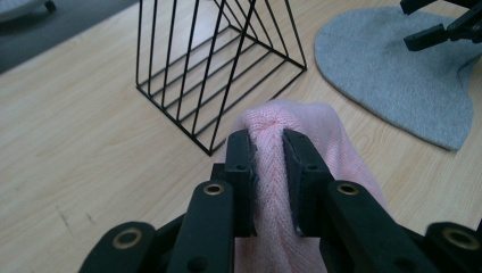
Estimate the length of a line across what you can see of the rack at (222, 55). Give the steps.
Actual span ≈ 23.4 cm
Opposite edges: (136, 77), (297, 77)
Span in the image = 297 − 136 = 161 px
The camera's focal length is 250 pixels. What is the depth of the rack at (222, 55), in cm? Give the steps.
Distance = focal length × actual span ÷ span in the image = 250 × 23.4 ÷ 161 = 36.3 cm
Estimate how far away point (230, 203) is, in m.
0.07
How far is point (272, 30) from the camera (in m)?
0.41
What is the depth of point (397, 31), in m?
0.39
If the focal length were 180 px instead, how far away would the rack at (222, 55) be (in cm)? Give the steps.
Distance = focal length × actual span ÷ span in the image = 180 × 23.4 ÷ 161 = 26.2 cm
